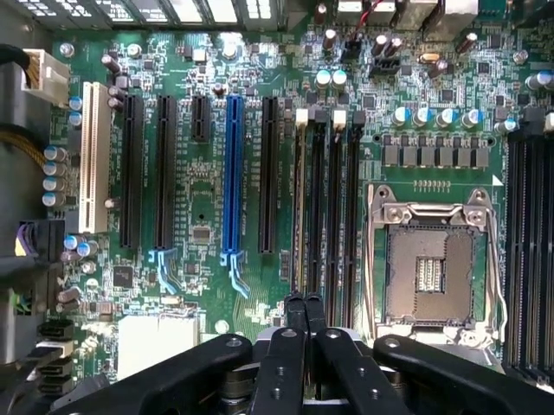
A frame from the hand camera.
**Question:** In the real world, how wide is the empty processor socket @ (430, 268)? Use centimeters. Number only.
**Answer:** 4.8

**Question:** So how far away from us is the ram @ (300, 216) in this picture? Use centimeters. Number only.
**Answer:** 19.9

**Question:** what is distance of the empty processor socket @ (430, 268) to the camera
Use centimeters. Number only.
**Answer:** 19.8

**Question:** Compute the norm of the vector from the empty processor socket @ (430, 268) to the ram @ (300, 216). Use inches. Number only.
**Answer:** 3.2

